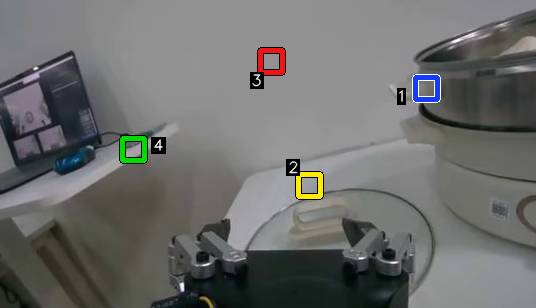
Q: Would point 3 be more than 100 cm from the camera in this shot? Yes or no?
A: No
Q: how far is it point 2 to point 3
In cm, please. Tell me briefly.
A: Around 31.5 cm, point to point.
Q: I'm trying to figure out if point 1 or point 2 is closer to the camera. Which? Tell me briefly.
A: Point 1, I think.
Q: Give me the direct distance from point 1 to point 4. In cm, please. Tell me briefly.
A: Around 49.6 cm, point to point.
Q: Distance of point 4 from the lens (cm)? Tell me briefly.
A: Depth: 53.7 cm.
